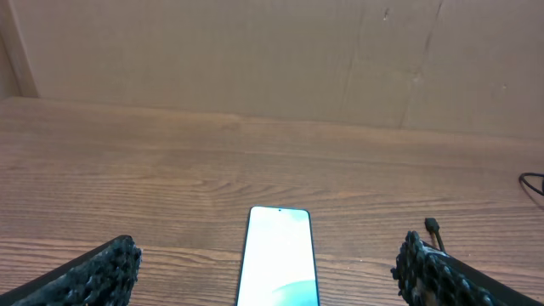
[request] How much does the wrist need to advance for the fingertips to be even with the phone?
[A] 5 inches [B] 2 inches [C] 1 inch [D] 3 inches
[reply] [A] 5 inches
